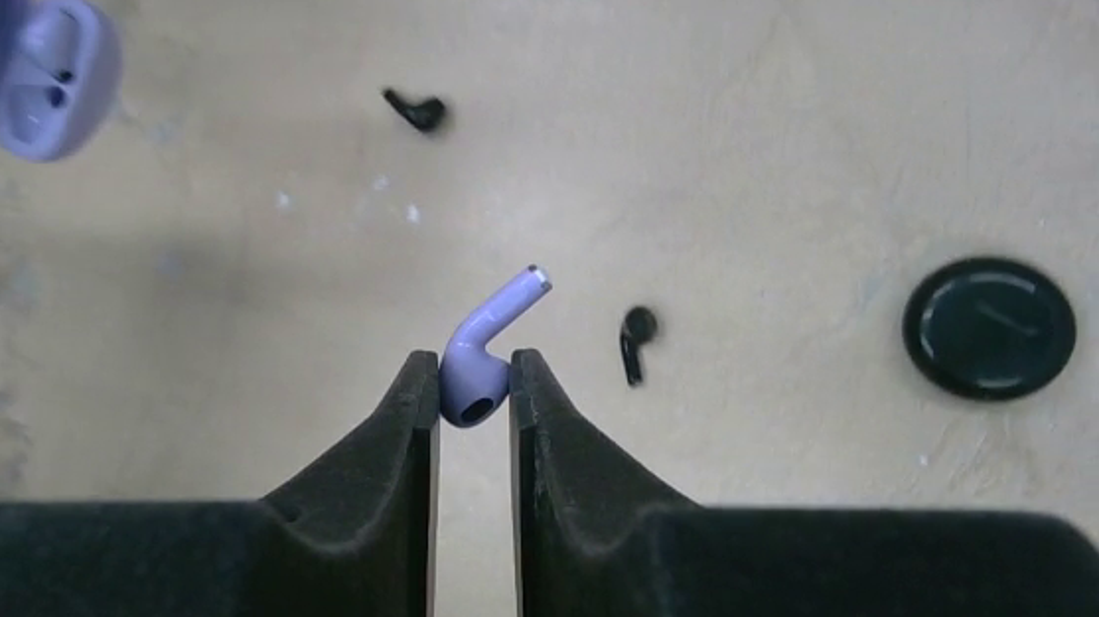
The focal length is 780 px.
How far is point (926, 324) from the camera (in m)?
0.257
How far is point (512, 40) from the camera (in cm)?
32.9
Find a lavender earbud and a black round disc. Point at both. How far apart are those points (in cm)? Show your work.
Lavender earbud: at (482, 359), depth ≈ 14.4 cm
Black round disc: at (989, 328), depth ≈ 24.9 cm
Offset across the image ≈ 16.5 cm
Depth offset = 24.9 - 14.4 = 10.5 cm
Straight-line distance = √(offset across the image² + depth offset²) = √(16.5² + 10.5²) = 19.6 cm
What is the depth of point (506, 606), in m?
0.341
